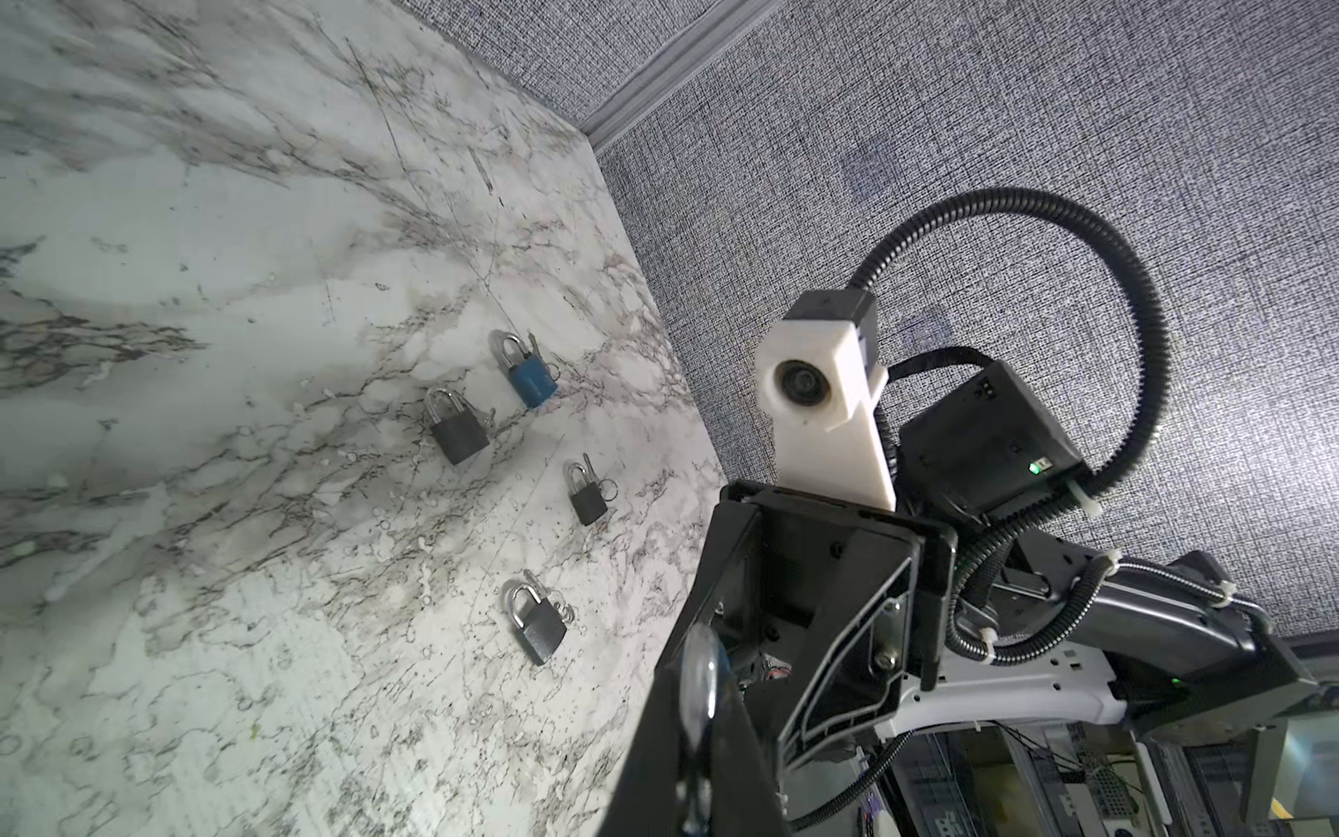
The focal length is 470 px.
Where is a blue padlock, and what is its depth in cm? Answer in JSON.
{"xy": [527, 370], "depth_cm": 39.8}
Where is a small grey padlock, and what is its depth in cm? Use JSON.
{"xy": [541, 629], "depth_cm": 32.2}
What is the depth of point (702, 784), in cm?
6.5
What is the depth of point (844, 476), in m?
0.194
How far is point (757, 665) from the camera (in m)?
0.198
